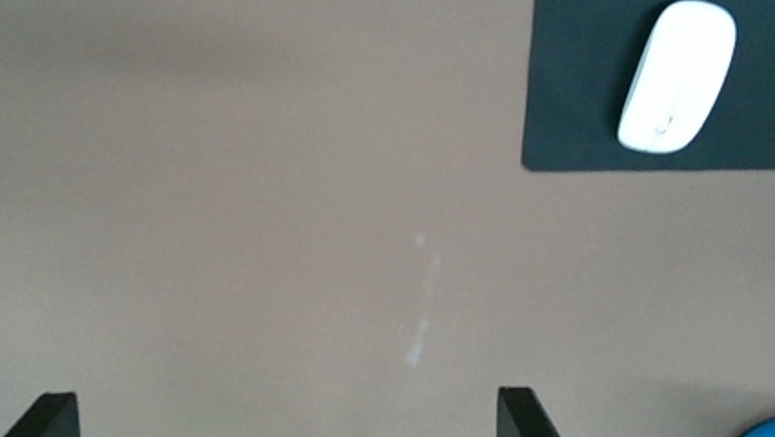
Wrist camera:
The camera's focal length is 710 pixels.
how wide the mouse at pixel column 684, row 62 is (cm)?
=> About 6.1 cm.
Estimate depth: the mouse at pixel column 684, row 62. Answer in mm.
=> About 477 mm from the camera.
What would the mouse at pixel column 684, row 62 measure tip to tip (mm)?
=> 110 mm or so.
